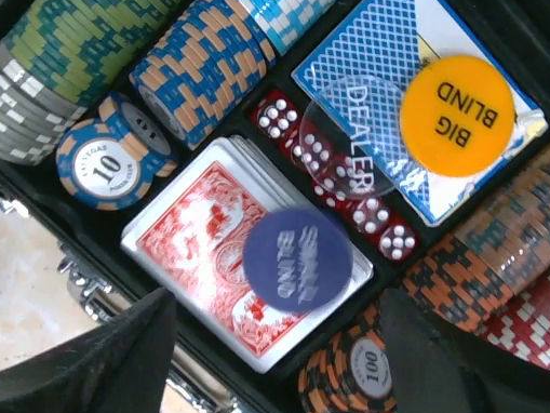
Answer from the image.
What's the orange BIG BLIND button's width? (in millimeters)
48 millimetres
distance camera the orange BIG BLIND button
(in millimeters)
188 millimetres
